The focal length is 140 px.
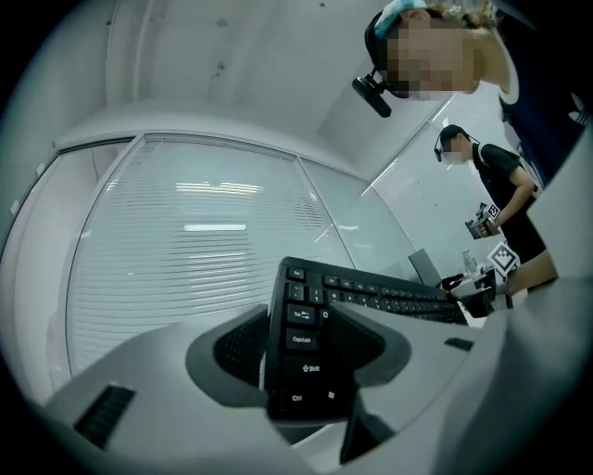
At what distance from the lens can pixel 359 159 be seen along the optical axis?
68.87 inches

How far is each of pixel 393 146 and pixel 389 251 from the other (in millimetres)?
1384

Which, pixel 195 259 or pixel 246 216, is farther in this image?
pixel 246 216

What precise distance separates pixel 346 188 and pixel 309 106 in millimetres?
1396

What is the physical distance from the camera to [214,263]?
0.440 m

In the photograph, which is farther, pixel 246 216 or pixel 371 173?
pixel 371 173

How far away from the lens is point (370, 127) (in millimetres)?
1488

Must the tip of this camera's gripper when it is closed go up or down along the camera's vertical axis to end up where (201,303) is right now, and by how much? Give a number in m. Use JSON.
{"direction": "down", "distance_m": 0.151}

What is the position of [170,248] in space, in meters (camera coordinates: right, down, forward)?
(-0.444, 0.040, 0.386)

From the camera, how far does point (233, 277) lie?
44.5cm

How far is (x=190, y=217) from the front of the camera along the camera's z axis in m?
0.481

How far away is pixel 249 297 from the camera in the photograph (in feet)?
1.416

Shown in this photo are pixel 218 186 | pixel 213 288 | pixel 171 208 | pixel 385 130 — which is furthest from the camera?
pixel 385 130

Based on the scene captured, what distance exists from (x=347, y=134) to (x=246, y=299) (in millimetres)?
2373

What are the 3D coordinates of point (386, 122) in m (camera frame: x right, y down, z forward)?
(1.138, -1.456, 1.311)

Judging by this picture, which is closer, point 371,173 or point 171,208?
point 171,208

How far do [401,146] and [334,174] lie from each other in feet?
3.302

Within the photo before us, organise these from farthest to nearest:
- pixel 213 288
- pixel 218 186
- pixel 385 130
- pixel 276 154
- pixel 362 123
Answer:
pixel 362 123
pixel 385 130
pixel 276 154
pixel 218 186
pixel 213 288

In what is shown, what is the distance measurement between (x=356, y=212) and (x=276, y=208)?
0.696 m

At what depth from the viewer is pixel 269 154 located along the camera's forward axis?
3.404 ft

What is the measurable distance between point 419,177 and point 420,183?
0.218 feet

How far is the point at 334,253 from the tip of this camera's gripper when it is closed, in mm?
649

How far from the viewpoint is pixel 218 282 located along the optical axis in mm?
411

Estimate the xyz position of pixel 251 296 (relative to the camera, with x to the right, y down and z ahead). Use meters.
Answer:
(-0.155, 0.201, 0.436)

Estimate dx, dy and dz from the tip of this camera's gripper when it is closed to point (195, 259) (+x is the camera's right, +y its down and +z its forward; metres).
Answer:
(-0.356, 0.024, 0.305)

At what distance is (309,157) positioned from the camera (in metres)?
1.267

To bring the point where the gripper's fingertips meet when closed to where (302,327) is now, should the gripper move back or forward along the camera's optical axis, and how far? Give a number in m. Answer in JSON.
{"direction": "back", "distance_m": 0.020}
